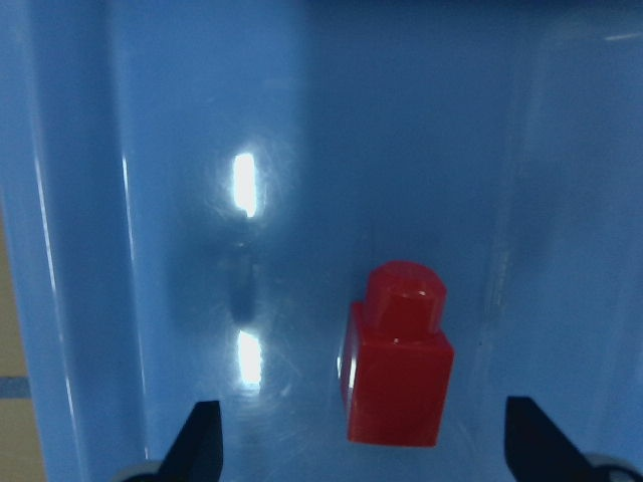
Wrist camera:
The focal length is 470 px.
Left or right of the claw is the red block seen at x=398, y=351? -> right
